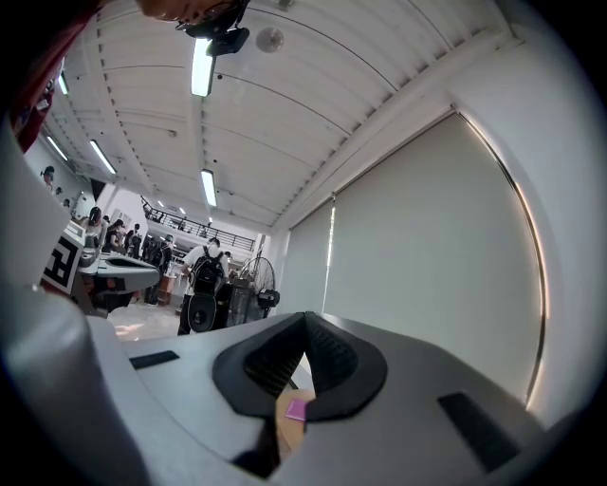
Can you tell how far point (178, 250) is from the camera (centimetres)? approx. 378.7 cm
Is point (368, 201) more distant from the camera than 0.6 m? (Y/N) Y
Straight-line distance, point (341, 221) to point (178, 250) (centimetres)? approx. 504.6 cm
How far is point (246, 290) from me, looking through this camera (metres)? approx. 2.294 m
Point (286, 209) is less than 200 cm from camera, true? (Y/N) N
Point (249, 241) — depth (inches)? approx. 177.5 in
